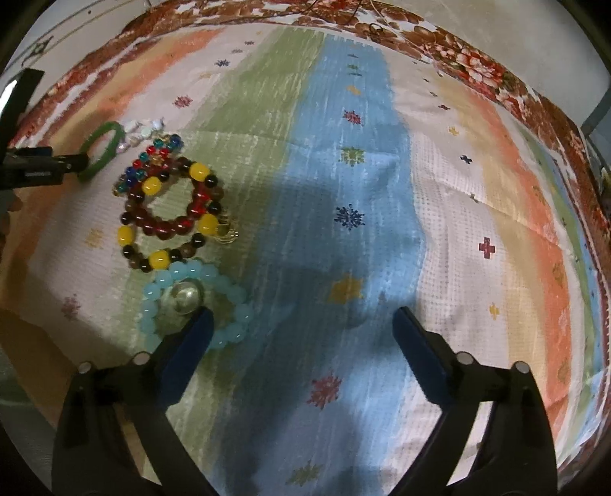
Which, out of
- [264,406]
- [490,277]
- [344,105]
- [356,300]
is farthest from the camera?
[344,105]

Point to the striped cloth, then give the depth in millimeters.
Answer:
[363,190], 174 millimeters

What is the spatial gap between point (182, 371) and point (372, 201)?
16.1 cm

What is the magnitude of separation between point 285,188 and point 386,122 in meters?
0.144

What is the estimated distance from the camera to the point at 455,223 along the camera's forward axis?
0.573ft

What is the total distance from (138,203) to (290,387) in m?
0.159

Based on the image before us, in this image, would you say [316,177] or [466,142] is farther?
[466,142]

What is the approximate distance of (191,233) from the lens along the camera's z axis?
145mm

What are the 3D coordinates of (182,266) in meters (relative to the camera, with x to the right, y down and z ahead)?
(-0.078, 0.012, 0.135)

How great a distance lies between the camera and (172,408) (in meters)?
0.098

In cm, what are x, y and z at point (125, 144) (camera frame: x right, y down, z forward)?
(-18.5, -10.5, 17.0)

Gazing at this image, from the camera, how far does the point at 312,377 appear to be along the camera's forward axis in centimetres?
11.4

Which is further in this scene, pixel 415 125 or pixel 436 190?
pixel 415 125

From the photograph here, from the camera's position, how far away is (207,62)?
24.9 centimetres

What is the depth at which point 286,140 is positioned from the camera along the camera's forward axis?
18.9 centimetres

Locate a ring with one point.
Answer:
(186,297)

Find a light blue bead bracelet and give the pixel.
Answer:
(225,297)

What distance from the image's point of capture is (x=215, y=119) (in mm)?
193

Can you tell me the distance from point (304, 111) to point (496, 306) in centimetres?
25.8

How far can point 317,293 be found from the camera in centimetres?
13.7
